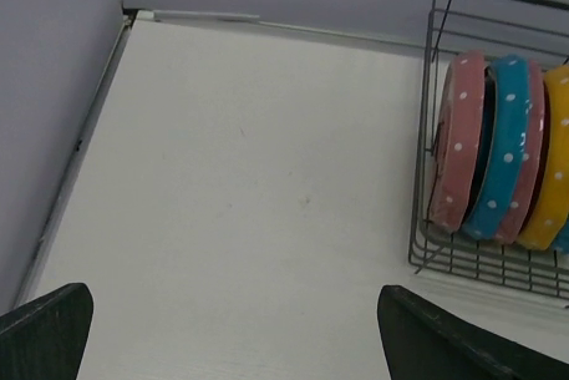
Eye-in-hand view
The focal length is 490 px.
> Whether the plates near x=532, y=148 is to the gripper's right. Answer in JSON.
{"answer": true}
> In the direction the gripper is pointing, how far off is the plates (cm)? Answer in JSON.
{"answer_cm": 25.5}
